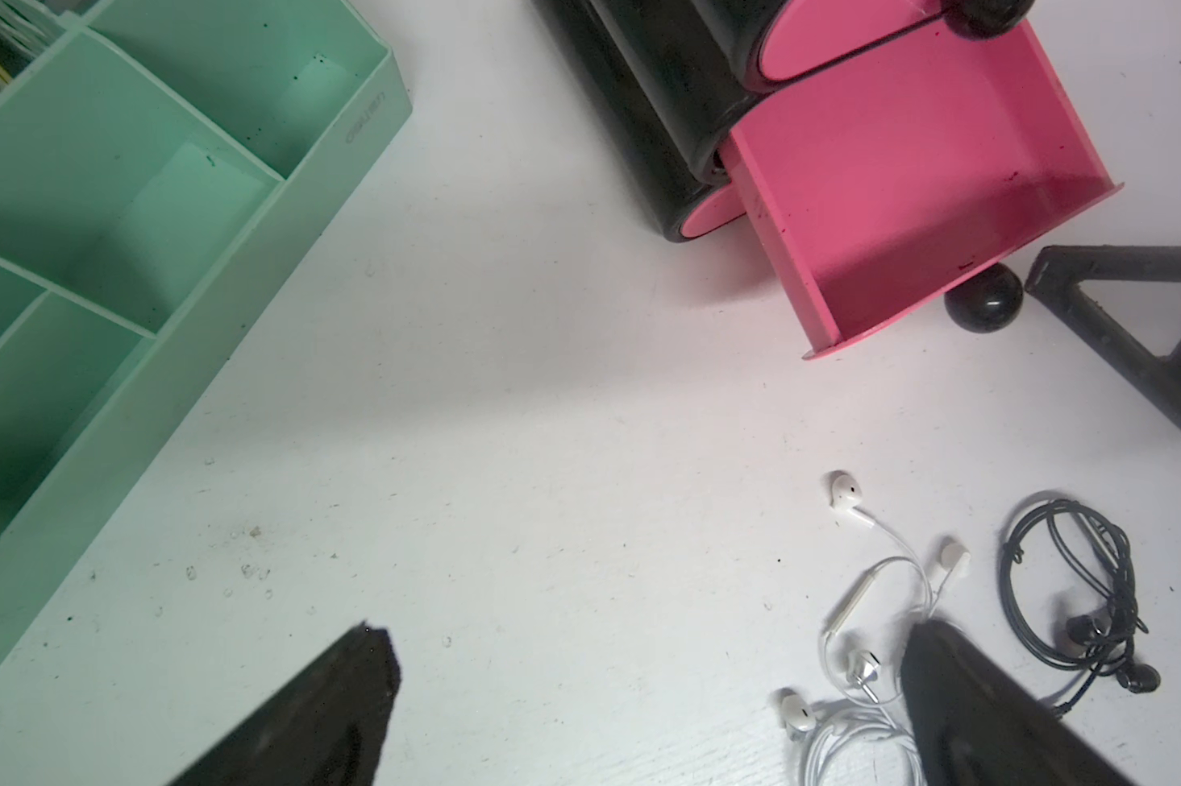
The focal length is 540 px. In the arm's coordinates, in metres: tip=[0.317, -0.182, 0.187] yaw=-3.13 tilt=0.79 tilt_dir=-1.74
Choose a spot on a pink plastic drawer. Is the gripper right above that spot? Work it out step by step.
Pink plastic drawer: pixel (916, 159)
Spot straight below the gripper: (585, 568)
Gap right in the picture ≈ 0.149 m
Gap up in the picture ≈ 0.177 m
Picture right, in the arm's axes = (cos(yaw), sin(yaw)) = (cos(-3.13), sin(-3.13)) = (-1.000, -0.012)
Picture up, in the arm's axes = (-sin(yaw), cos(yaw)) = (0.012, -1.000)
Move = gap right · picture right + gap up · picture up = 0.149 · (-1.000, -0.012) + 0.177 · (0.012, -1.000) = (-0.147, -0.179) m
Target = tip + move = (0.317, -0.182) + (-0.147, -0.179) = (0.170, -0.361) m
Length of the move = √((-0.147)² + (-0.179)²) = 0.232 m
Lined up (within 0.02 m)? 0.232 ≥ 0.02, so no
